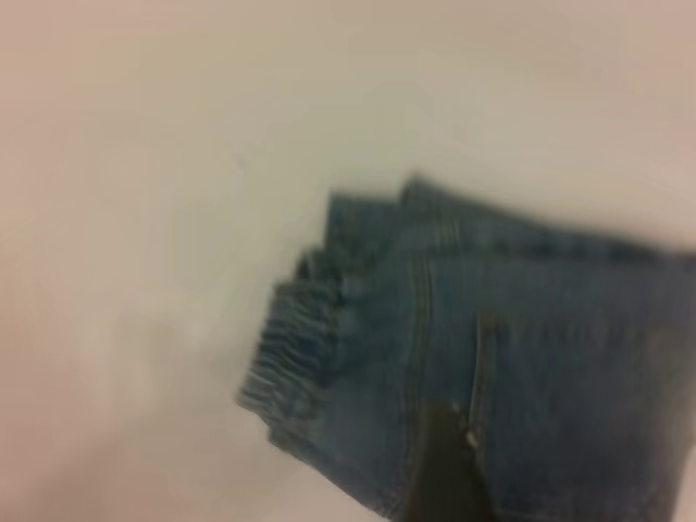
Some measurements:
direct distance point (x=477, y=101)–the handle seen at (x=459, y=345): no handle in this image
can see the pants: yes
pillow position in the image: not in view
